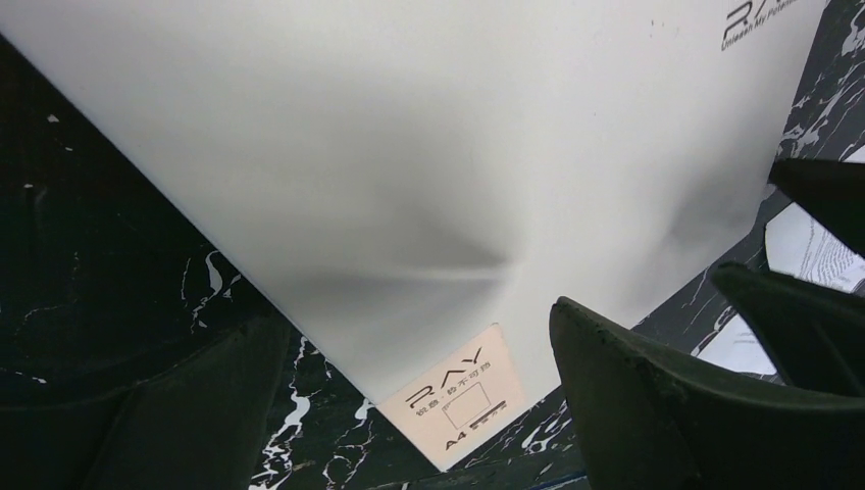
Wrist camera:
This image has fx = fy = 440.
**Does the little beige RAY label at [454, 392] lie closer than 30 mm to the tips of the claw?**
No.

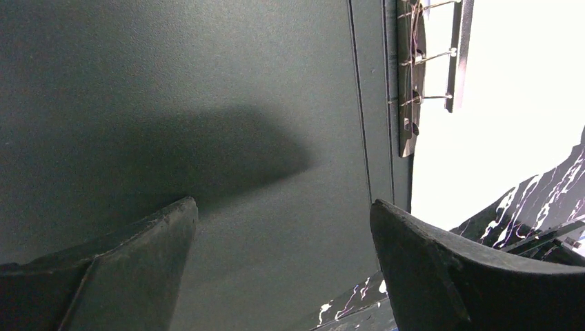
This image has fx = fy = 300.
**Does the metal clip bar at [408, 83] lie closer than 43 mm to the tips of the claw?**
No.

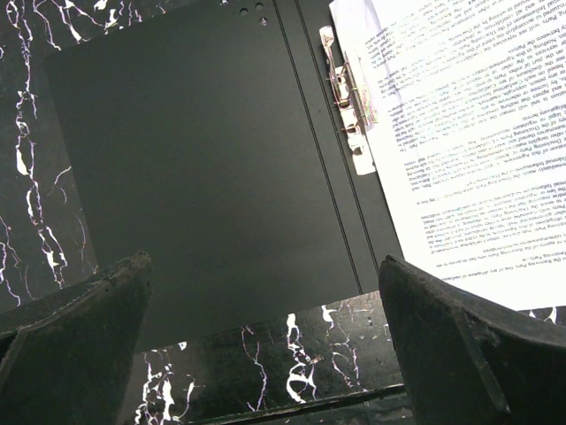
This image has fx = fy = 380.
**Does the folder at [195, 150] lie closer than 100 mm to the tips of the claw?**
No.

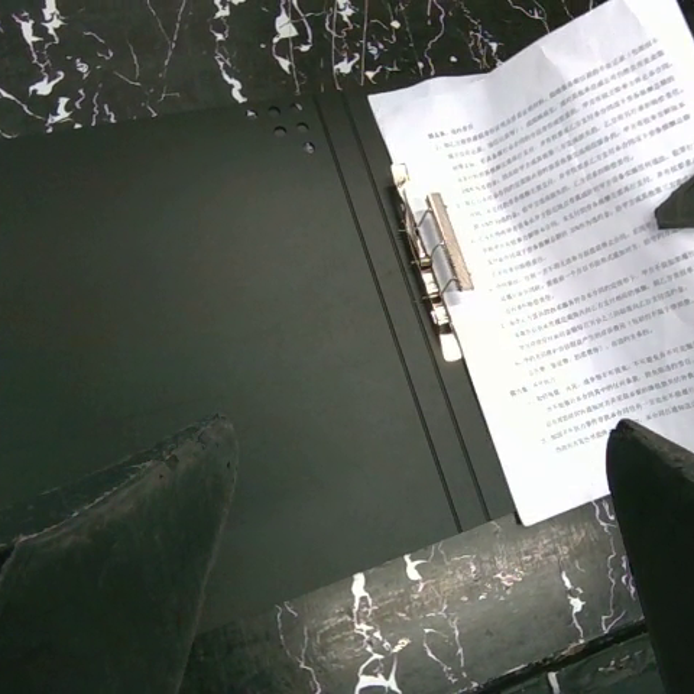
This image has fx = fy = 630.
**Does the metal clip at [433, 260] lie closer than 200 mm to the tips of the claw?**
No.

